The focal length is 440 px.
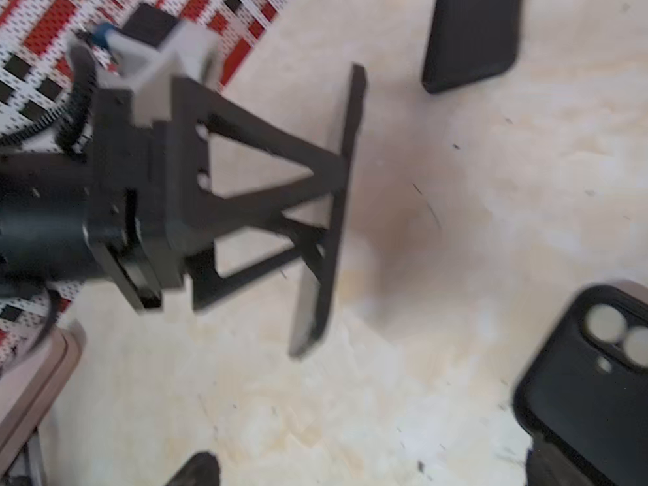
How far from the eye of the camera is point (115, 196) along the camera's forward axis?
0.571 ft

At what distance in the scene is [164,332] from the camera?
0.42m

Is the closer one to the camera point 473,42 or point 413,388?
point 413,388

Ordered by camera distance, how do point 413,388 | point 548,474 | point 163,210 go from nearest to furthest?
1. point 548,474
2. point 163,210
3. point 413,388

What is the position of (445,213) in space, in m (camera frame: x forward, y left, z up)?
(0.277, -0.080, 0.018)

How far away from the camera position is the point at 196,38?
24.4 cm

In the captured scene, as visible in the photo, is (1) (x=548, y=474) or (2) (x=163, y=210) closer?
(1) (x=548, y=474)

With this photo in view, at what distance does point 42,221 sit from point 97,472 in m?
0.29

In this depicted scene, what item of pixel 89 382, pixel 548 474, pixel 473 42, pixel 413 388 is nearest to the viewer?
pixel 548 474

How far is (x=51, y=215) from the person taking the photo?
0.628ft

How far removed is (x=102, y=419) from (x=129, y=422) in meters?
0.04

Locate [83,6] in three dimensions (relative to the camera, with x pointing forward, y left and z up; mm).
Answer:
(536, 274, 256)

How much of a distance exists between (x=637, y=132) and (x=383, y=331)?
0.18 meters

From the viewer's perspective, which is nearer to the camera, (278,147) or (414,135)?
(278,147)

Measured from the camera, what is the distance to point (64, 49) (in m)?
0.54

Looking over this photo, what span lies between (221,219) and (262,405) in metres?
0.17

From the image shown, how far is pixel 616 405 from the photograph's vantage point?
17.7cm

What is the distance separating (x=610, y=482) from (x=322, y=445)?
6.01 inches

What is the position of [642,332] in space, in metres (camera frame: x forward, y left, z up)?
(0.182, -0.143, -0.038)

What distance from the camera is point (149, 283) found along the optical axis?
213 mm

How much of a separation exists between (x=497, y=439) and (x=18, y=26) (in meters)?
0.60

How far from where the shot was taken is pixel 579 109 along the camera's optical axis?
247 millimetres

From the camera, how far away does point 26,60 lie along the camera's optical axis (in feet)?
1.74
